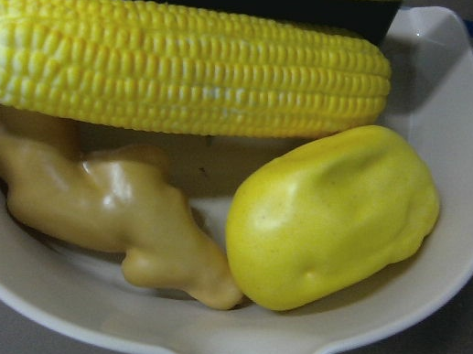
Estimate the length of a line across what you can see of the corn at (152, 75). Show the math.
Physical size ~ 4.5 cm
Opposite edges: (146, 130), (160, 4)
Apparent size = sqrt((160 - 146)**2 + (130 - 4)**2) = 127 px
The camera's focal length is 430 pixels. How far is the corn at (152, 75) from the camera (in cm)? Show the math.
Depth = focal length * physical size / apparent size = 430 * 4.5 / 127 = 15.2 cm
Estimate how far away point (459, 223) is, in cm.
17.0
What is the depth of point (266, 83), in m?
0.157
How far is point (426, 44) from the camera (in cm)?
22.0
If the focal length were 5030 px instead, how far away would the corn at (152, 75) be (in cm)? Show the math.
Depth = focal length * physical size / apparent size = 5030 * 4.5 / 127 = 178.2 cm
